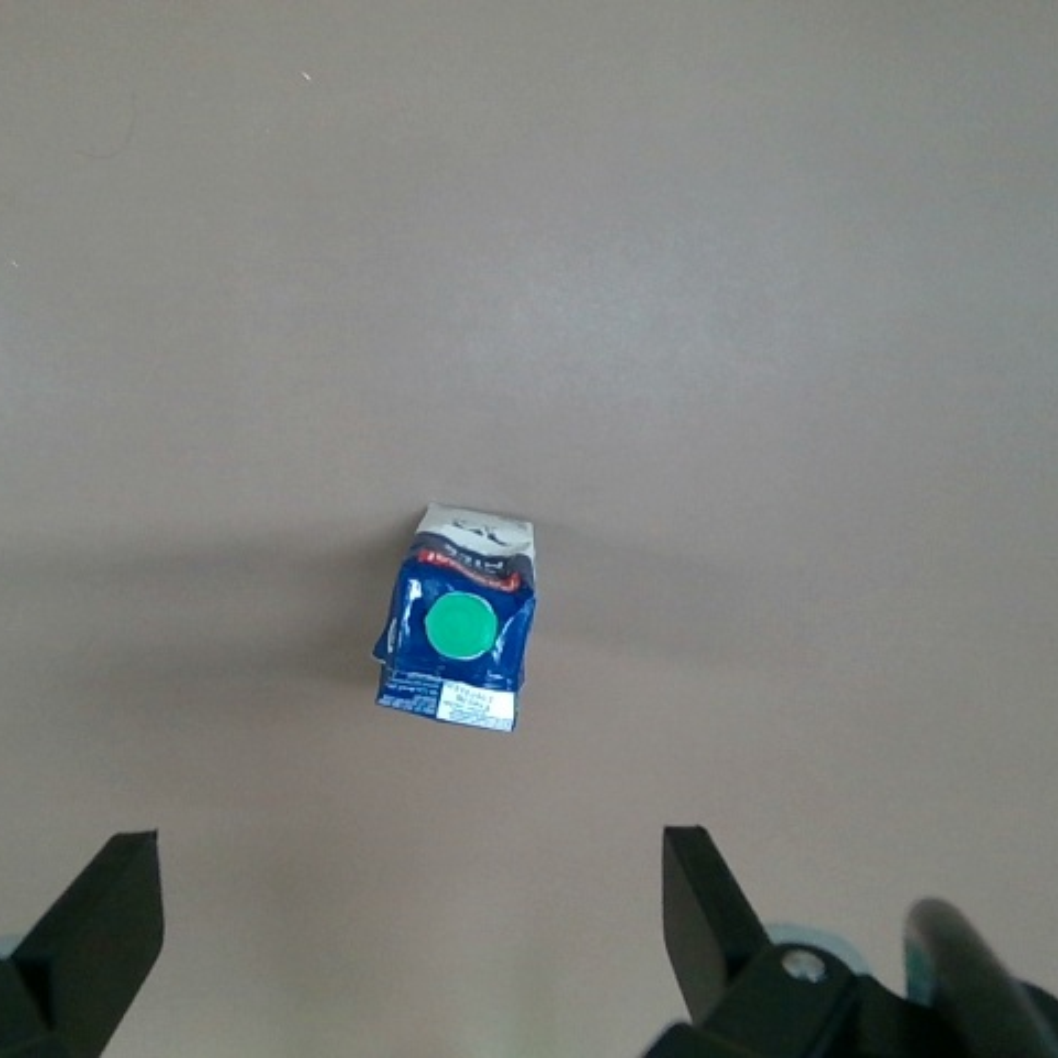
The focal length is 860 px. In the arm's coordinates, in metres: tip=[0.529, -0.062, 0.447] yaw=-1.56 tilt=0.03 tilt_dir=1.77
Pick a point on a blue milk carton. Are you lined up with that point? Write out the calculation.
Blue milk carton: at (450, 649)
Spot straight below the gripper: (457, 591)
Error right in the image ≈ -0.003 m
Error up in the image ≈ -0.027 m
Image right, in the arm's axes = (cos(yaw), sin(yaw)) = (cos(-1.56), sin(-1.56)) = (0.011, -1.000)
Image up, in the arm's axes = (-sin(yaw), cos(yaw)) = (1.000, 0.011)
Move = error right * image right + error up * image up = -0.003 * (0.011, -1.000) + (-0.027) * (1.000, 0.011) = (-0.027, 0.003) m
Target = tip + move = (0.529, -0.062) + (-0.027, 0.003) = (0.502, -0.059) m
Length of the move = sqrt((-0.027)^2 + 0.003^2) = 0.027 m
Lined up (within 0.02 m)? 0.027 >= 0.02, so no
